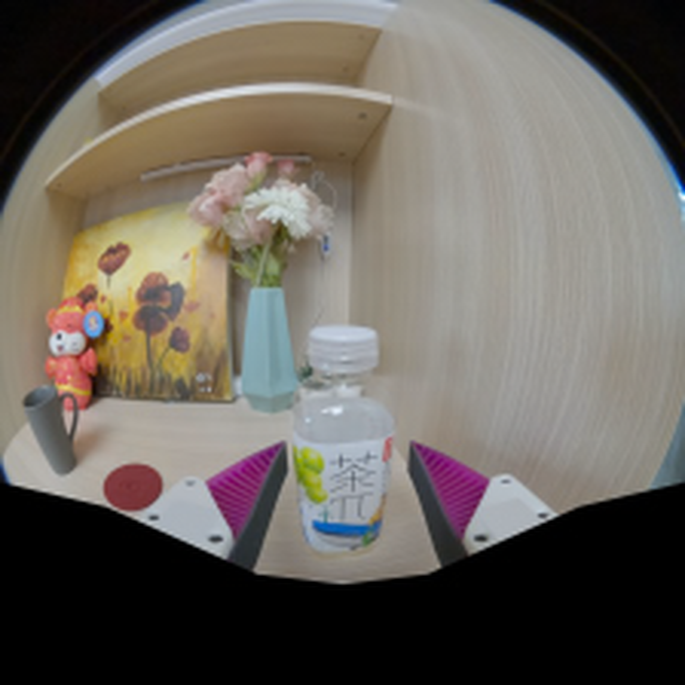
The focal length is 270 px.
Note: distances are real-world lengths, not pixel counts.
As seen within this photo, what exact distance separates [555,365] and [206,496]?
17.9 cm

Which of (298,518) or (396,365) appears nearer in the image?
(298,518)

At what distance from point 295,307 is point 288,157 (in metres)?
0.33

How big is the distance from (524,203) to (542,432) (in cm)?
13.7

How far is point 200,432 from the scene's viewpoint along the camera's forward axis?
1.124 feet

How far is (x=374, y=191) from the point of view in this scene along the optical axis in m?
0.38

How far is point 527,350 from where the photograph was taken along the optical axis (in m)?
0.13

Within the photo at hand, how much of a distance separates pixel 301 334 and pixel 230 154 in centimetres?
42.9

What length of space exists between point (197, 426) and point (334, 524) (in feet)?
1.00

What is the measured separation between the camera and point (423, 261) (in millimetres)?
258

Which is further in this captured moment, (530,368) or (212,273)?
(212,273)

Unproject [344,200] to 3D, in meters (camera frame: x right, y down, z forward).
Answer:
(0.002, -0.306, 0.523)

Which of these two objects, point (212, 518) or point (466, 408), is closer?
point (212, 518)

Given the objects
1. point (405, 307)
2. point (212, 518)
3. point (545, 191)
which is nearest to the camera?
point (212, 518)

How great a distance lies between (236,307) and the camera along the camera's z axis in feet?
1.65

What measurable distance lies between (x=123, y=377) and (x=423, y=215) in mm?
578

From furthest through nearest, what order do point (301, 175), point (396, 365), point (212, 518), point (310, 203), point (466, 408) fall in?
point (301, 175) → point (310, 203) → point (396, 365) → point (466, 408) → point (212, 518)

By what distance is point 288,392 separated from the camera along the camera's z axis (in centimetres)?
41.9

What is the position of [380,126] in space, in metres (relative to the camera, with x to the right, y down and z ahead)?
(0.061, -0.352, 0.328)

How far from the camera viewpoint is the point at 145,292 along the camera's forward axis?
406 millimetres

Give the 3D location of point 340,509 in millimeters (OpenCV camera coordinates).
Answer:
(-1, 107, 147)

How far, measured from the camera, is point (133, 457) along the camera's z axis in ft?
0.80

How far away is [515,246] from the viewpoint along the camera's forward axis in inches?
5.32
